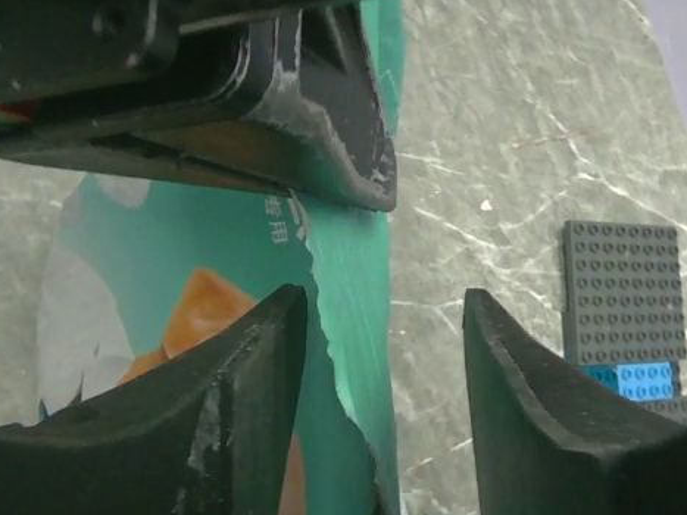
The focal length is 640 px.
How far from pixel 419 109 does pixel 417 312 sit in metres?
0.173

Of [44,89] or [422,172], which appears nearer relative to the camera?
[44,89]

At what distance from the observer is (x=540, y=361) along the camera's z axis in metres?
0.096

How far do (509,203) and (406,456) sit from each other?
0.232m

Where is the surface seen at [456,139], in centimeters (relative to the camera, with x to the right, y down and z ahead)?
(10.0, -10.4, 54.8)

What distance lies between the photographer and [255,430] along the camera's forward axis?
0.109 meters

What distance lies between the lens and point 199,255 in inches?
8.49

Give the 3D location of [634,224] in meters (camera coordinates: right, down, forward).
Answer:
(0.273, -0.031, 0.574)

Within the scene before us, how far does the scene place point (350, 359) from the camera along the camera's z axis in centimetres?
13.5

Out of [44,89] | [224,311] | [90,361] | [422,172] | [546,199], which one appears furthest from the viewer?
[546,199]

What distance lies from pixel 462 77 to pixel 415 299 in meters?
0.205

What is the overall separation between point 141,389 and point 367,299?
62 mm

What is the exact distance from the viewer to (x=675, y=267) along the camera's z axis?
0.582 metres

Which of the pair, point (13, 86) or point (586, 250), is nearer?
point (13, 86)

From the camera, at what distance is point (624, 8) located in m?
0.632

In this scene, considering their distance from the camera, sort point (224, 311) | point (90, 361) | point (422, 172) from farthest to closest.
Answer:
point (422, 172) → point (90, 361) → point (224, 311)

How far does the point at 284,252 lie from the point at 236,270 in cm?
2.4

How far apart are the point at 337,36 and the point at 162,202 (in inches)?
5.13

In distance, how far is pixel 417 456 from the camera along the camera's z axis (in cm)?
50.3

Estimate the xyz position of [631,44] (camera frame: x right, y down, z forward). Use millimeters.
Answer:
(301, -222, 629)

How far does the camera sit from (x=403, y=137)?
1.745ft

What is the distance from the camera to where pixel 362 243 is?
142 mm

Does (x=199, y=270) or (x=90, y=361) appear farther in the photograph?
(x=90, y=361)
